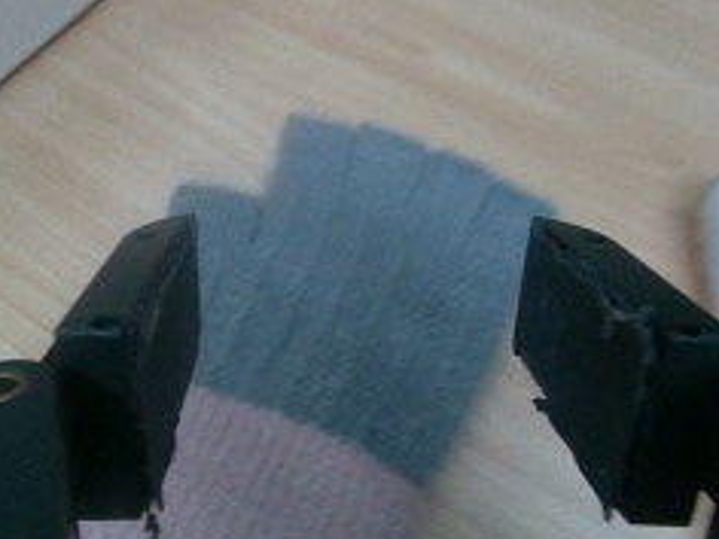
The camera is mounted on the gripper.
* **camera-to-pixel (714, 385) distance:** 75 millimeters
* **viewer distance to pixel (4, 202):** 203 millimeters
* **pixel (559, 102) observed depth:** 249 millimeters
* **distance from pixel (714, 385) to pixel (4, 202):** 202 millimeters
